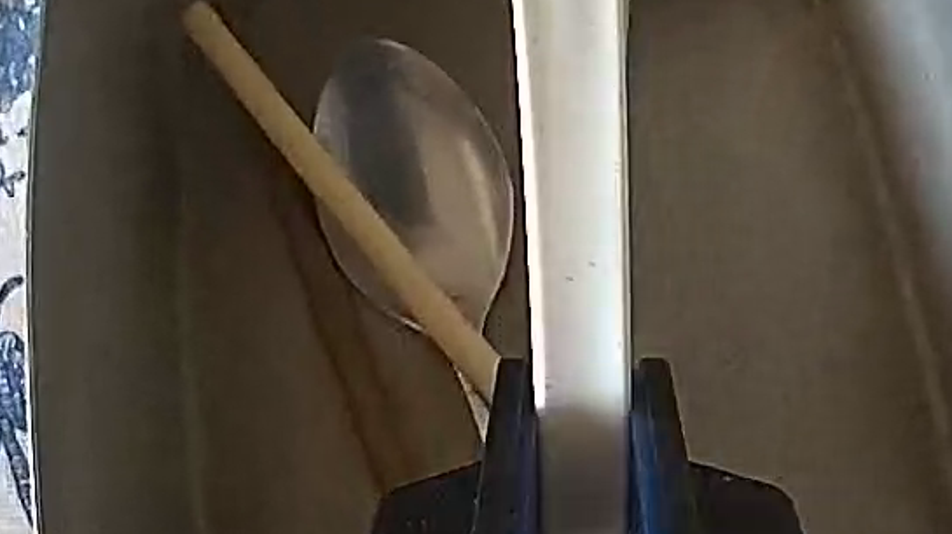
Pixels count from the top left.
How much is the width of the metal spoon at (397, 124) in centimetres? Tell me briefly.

roughly 2.1 cm

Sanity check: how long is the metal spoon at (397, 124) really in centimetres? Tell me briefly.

Probably 4.0 cm.

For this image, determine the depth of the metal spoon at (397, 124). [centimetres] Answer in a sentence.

The metal spoon at (397, 124) sits about 15.6 cm away.

